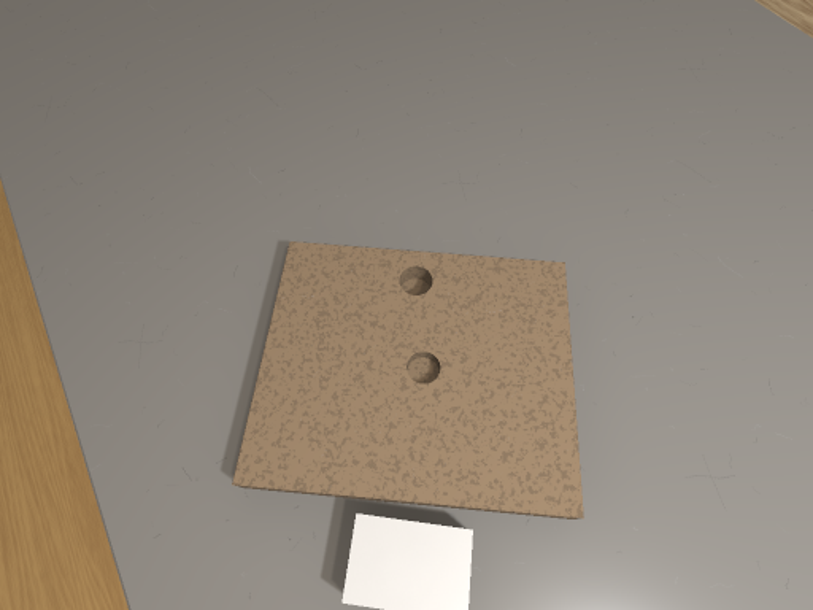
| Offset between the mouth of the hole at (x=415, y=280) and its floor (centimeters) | 1.6cm |
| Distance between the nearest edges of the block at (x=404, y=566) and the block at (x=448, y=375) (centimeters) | 0.8cm |
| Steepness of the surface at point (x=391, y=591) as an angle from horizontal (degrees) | 0° |
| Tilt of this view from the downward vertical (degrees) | 26° |
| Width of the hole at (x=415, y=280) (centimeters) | 2.1cm |
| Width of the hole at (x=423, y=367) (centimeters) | 1.9cm |
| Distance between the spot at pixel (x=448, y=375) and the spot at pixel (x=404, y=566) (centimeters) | 9.7cm |
